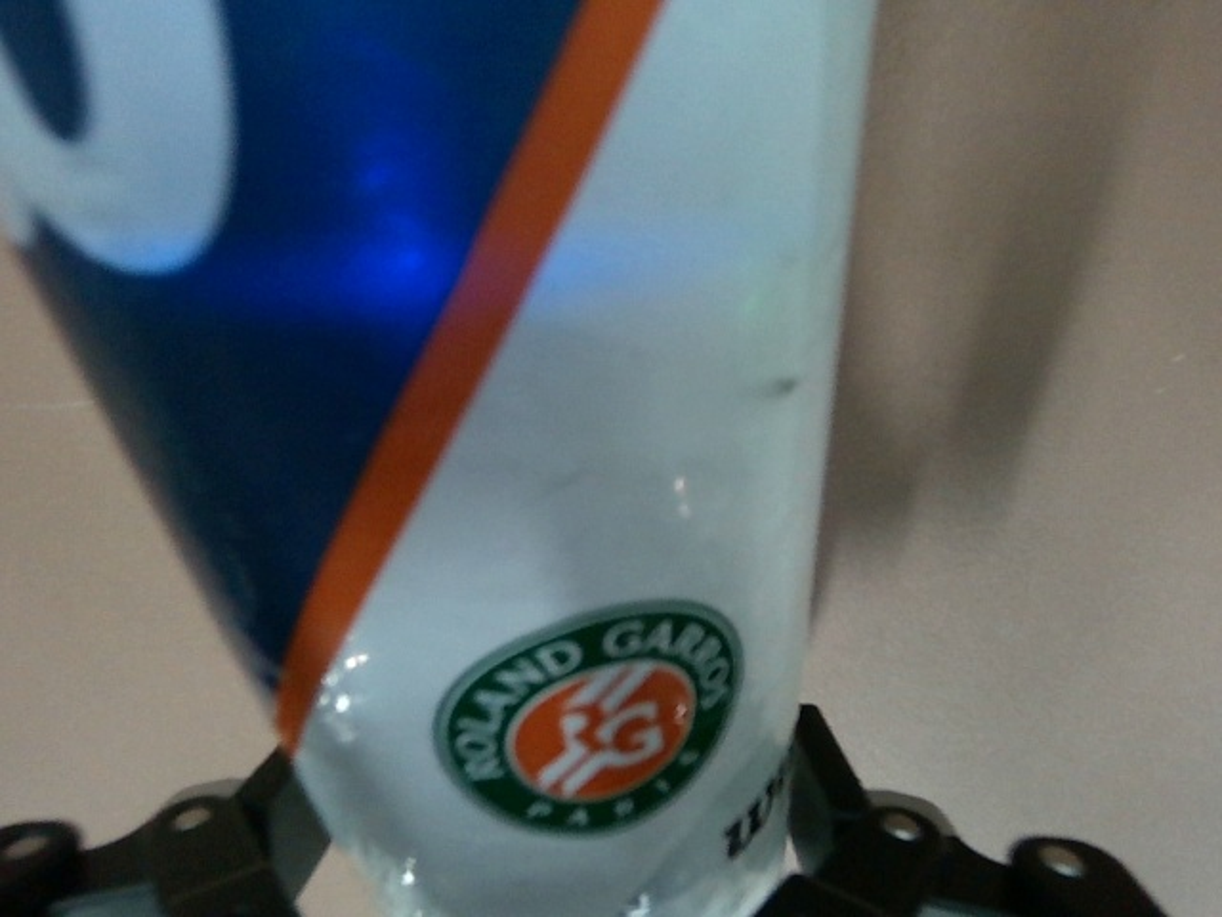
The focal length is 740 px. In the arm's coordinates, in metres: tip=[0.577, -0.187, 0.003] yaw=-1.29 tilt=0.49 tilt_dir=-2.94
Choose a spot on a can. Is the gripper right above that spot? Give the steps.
Can: at (631, 476)
Spot straight below the gripper: (573, 715)
Error right in the image ≈ 0.015 m
Error up in the image ≈ 0.105 m
Image right, in the arm's axes = (cos(yaw), sin(yaw)) = (cos(-1.29), sin(-1.29)) = (0.277, -0.961)
Image up, in the arm's axes = (-sin(yaw), cos(yaw)) = (0.961, 0.277)
Move = error right × image right + error up × image up = 0.015 × (0.277, -0.961) + 0.105 × (0.961, 0.277) = (0.105, 0.015) m
New position = tip + move = (0.577, -0.187) + (0.105, 0.015) = (0.682, -0.172) m
Distance to move = √(0.105² + 0.015²) = 0.106 m
Lined up (within 0.02 m)? 0.106 ≥ 0.02, so no
